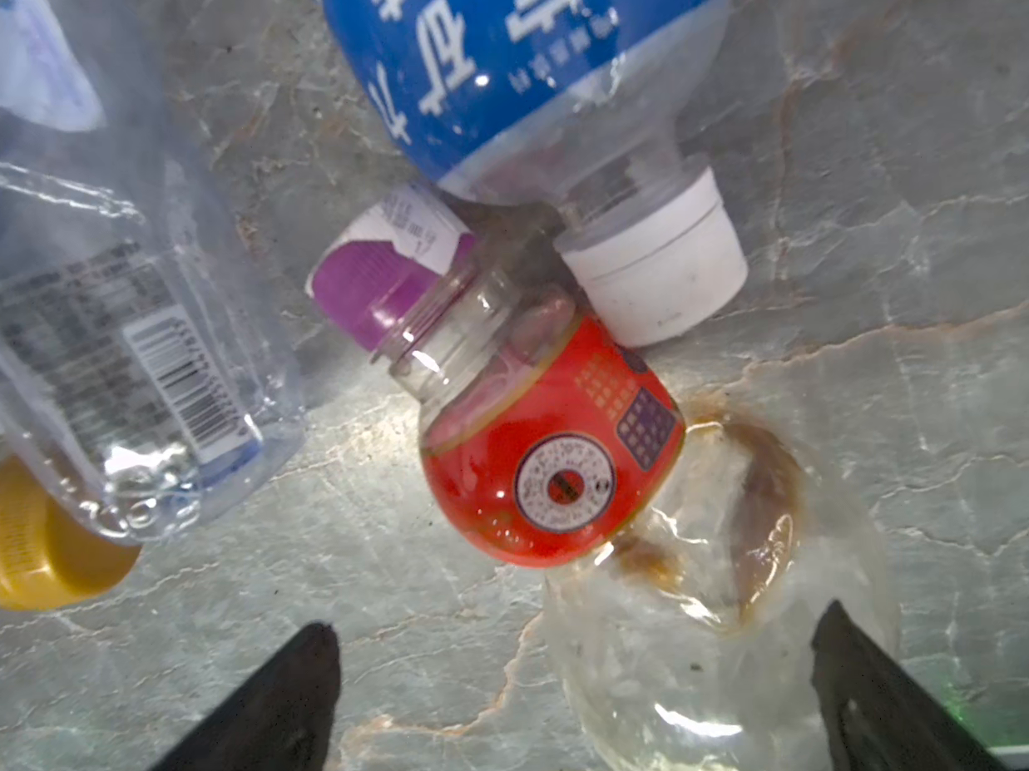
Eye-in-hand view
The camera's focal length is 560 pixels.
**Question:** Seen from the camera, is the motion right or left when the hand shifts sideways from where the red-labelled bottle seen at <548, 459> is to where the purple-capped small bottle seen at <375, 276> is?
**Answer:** left

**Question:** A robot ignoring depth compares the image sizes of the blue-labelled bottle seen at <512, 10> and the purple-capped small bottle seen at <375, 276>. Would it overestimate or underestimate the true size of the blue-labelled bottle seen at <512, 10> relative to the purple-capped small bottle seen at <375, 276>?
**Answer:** overestimate

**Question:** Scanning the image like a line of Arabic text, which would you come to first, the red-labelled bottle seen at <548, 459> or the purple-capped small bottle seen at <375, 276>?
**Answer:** the red-labelled bottle

